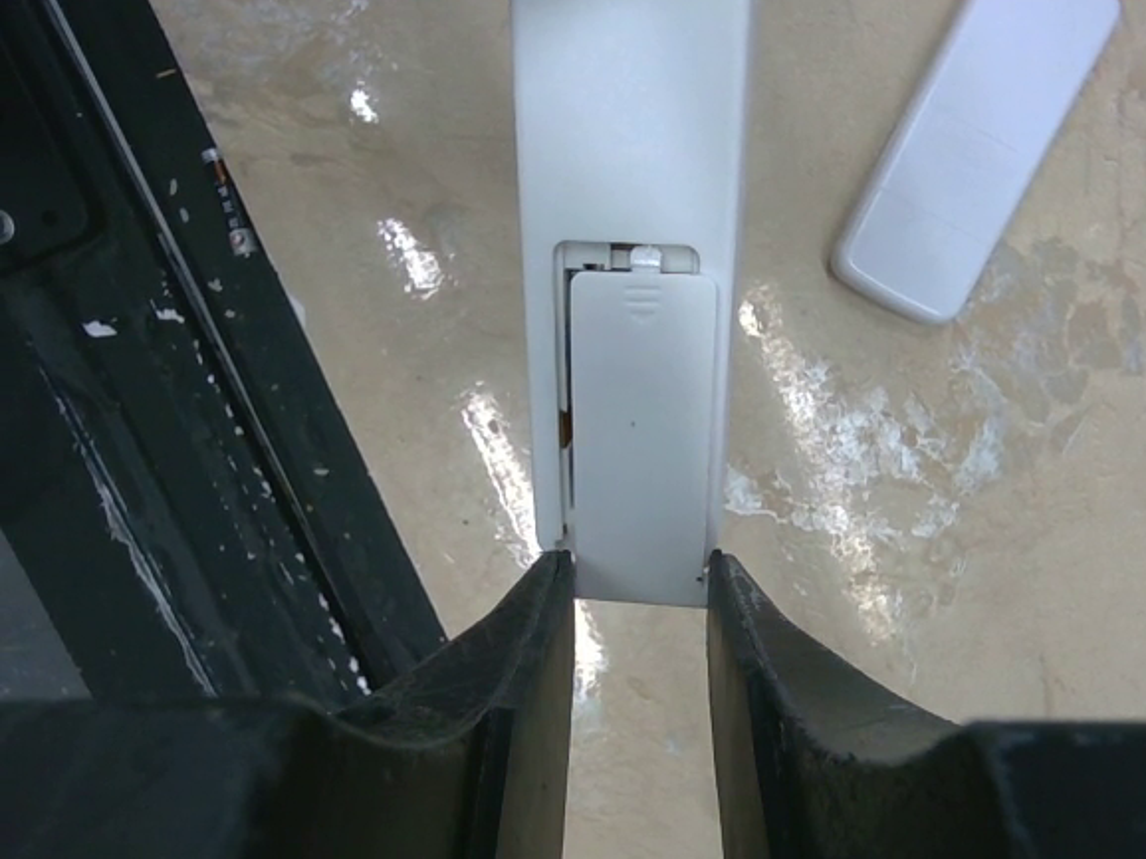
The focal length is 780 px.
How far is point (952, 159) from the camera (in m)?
0.287
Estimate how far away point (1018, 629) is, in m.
0.336
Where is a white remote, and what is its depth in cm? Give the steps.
Pixel: (1016, 60)
Edge pixels: (913, 101), (1035, 167)
Apparent span = √((1035 - 913)² + (167 - 101)²) = 139 px
Actual span ≈ 5.2 cm
Distance from the camera = focal length · actual span / apparent span = 780 · 5.2 / 139 = 29.2 cm
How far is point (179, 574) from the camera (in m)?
0.326
